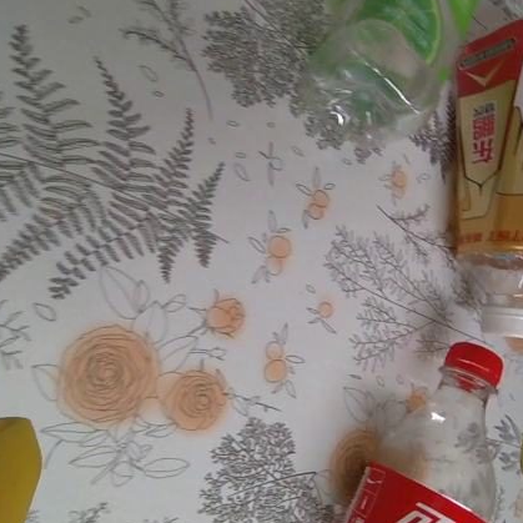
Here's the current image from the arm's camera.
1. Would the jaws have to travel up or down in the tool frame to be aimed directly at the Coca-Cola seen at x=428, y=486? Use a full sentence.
In the gripper's own frame, the vertical direction toward the Coca-Cola seen at x=428, y=486 is down.
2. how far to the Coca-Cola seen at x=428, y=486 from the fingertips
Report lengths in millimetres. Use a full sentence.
From the fingertips, the distance to the Coca-Cola seen at x=428, y=486 comes to 164 mm.
